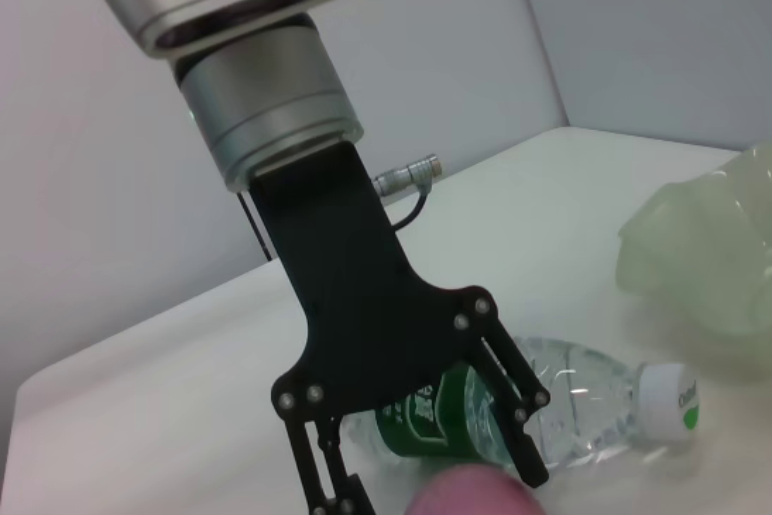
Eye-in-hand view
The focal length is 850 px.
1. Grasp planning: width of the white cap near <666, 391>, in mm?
27
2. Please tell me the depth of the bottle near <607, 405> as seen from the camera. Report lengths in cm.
37.8
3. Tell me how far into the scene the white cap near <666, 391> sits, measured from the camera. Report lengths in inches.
14.2
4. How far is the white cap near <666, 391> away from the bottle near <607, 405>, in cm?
3.0
